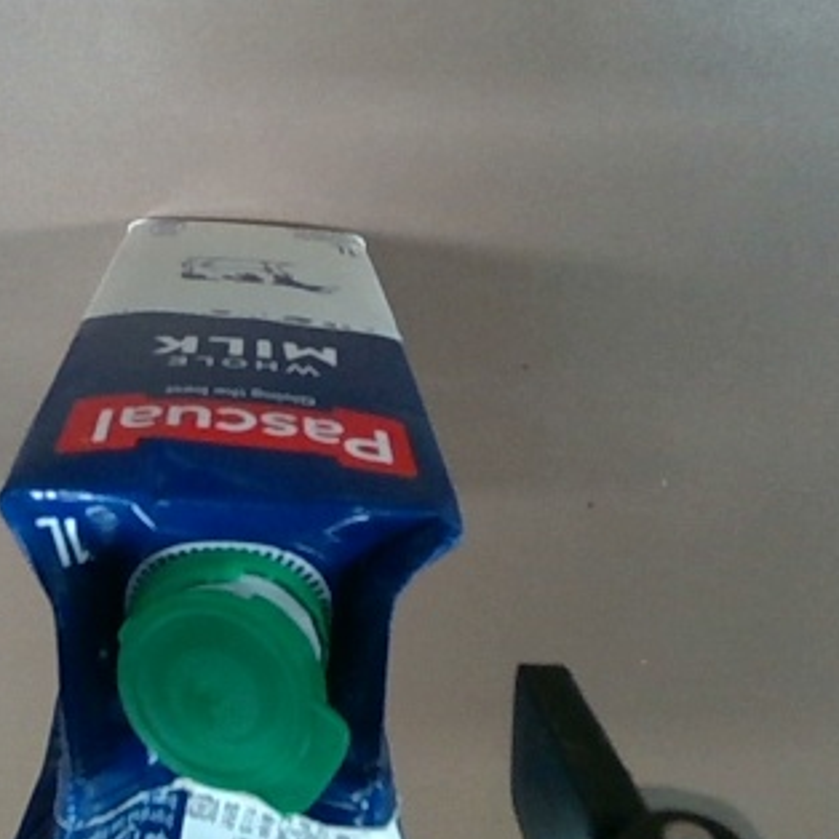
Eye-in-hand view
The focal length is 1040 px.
Q: Quick check: width of the green cap (centimeters)?
A: 2.9 cm.
Q: From the camera, how far is the green cap?
[A] 2.4 cm
[B] 14.1 cm
[C] 4.4 cm
[D] 7.8 cm
A: B
